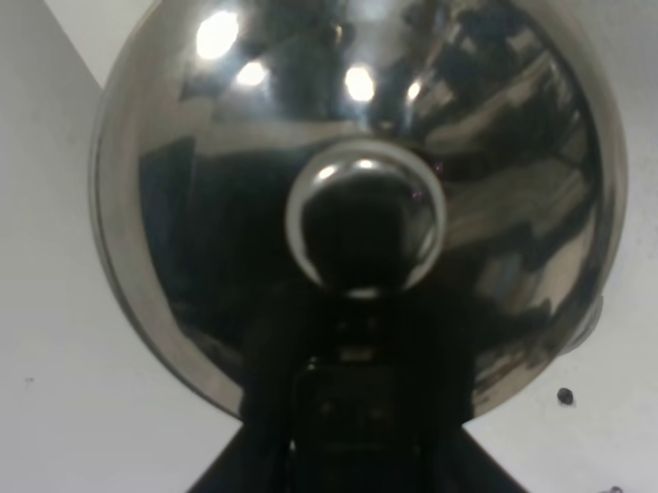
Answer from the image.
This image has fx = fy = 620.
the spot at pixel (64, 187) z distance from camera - 14.8 inches
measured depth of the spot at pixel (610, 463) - 11.3 inches
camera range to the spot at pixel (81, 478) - 15.3 inches
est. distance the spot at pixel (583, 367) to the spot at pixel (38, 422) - 11.9 inches
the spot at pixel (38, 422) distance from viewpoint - 14.7 inches
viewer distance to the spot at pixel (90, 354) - 15.4 inches
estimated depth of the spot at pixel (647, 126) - 7.3 inches
